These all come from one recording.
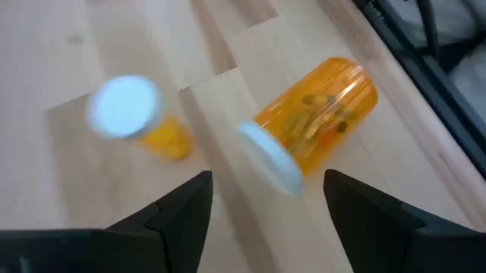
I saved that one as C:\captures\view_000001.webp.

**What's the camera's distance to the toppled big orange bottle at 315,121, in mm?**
The depth is 111mm.

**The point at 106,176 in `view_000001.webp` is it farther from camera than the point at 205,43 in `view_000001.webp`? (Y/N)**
N.

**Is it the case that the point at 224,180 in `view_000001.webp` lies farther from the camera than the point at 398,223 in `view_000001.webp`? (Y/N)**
Y.

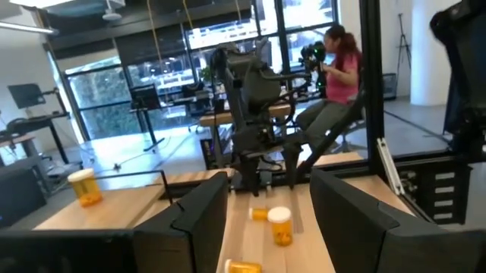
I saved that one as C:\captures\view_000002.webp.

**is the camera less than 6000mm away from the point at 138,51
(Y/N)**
Y.

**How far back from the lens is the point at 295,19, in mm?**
It's roughly 4078mm from the lens.

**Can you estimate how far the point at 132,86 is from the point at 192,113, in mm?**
About 1224mm apart.

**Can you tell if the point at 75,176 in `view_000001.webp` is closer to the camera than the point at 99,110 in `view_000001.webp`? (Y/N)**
N.

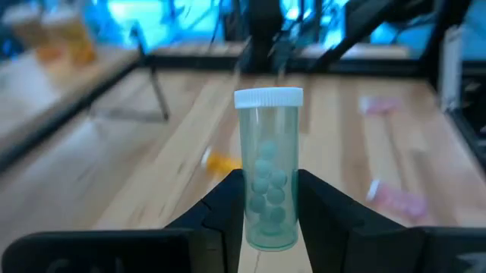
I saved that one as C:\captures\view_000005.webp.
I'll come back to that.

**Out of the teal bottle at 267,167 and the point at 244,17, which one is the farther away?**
The point at 244,17.

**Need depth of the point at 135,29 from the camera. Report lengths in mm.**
384mm from the camera.

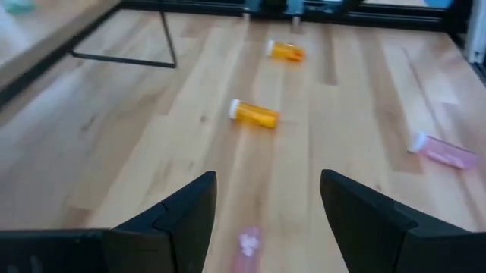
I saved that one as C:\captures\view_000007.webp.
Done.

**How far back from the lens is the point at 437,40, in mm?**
It's about 484mm away.

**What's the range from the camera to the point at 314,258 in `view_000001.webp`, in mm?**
That's 133mm.

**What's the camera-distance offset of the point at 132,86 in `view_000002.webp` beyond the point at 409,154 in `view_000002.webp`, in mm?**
Just about 3752mm.

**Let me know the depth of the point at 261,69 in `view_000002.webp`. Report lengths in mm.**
That's 433mm.

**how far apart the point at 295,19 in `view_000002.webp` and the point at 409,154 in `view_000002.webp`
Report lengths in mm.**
Estimated: 3929mm.

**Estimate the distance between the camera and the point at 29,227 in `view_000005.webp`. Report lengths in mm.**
About 325mm from the camera.

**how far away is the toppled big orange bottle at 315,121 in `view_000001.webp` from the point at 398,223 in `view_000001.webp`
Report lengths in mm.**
Approximately 58mm.

